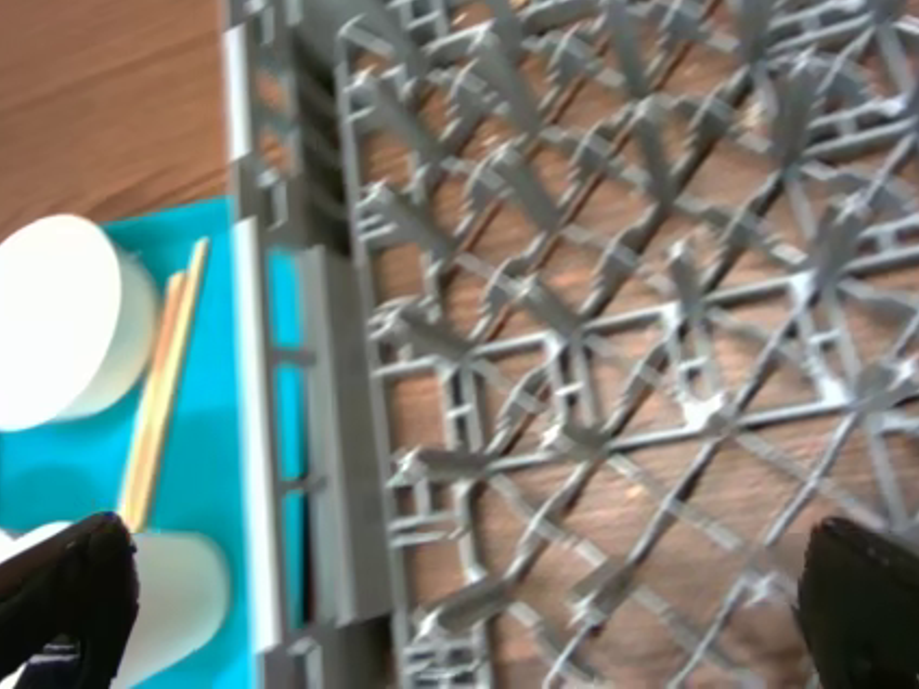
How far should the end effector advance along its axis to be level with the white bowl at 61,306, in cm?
Around 28.6 centimetres

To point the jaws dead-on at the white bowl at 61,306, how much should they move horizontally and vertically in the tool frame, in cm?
Left 23.2 centimetres, down 10.0 centimetres

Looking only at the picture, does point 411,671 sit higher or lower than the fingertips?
Lower

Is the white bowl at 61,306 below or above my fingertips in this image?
Above

